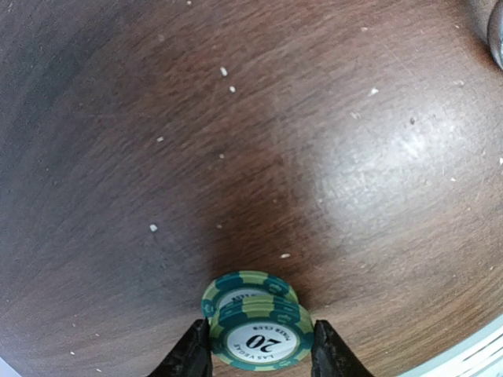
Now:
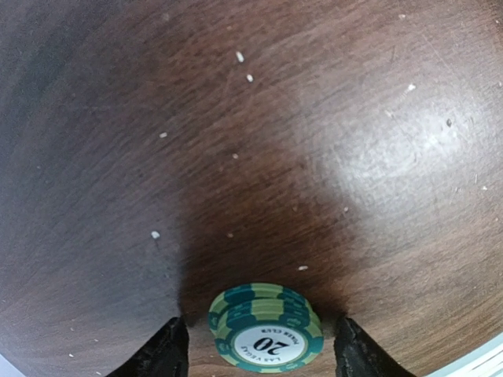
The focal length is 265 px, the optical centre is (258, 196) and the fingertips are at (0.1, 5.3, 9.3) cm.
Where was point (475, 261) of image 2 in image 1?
[450, 249]
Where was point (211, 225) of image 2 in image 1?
[202, 217]
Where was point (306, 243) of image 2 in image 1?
[287, 233]
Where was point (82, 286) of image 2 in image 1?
[85, 280]
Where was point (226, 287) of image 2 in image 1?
[217, 275]
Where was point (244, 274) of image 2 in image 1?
[233, 262]
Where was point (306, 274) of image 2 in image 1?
[288, 262]
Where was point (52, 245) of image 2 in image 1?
[58, 242]
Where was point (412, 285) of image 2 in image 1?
[390, 272]
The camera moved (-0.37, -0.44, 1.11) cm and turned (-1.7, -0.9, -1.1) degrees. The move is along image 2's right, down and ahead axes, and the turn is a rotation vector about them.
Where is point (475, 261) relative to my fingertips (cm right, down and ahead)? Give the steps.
In image 1: (450, 249)
Lens distortion: too large to triangulate
Depth by eye: about 8.0 cm
Right of the camera: about 8.8 cm
Down from the camera: about 2.6 cm
Offset = (right, down, depth) - fingertips = (8.8, 2.6, 8.0) - (0.1, 5.3, 9.3) = (8.7, -2.7, -1.3) cm
Would closing now pinch that exact spot? no
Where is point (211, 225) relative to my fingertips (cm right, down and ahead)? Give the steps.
In image 1: (202, 217)
Lens distortion: small
Without the rotation = (202, 217) rotated by (1.7, 0.9, 1.1) degrees = (206, 208)
Disparity in y = 208 - 225 = -17 px
Pixels from centre = 208 - 196 = 12 px
Depth = (focal length * move down - pixels from centre * move ahead) / disparity = (265 * (-0.44) - 12 * 1.11) / (-17) = (-116.6 - 13.32) / (-17) = -129.92 / (-17) = 7.6 cm
Right of the camera = (x - centre x) * depth / focal length = (211 - 258) * 7.6 / 265 = -1.3 cm
Down from the camera = (y - centre y) * depth / focal length = (225 - 196) * 7.6 / 265 = 0.8 cm
Offset = (right, down, depth) - fingertips = (-1.3, 0.8, 7.6) - (0.1, 5.3, 9.3) = (-1.4, -4.5, -1.7) cm
Would closing now pinch that exact spot? no
